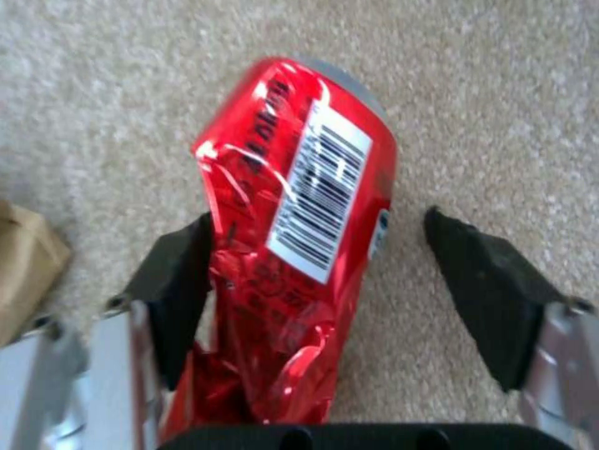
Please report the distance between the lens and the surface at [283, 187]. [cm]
roughly 9.7 cm
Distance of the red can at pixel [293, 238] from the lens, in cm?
roughly 9.7 cm
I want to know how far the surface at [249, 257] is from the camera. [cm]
roughly 9.8 cm
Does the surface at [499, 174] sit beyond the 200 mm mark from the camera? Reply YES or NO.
NO
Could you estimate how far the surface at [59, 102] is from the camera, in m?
roughly 0.154 m
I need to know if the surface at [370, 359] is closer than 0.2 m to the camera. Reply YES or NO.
YES
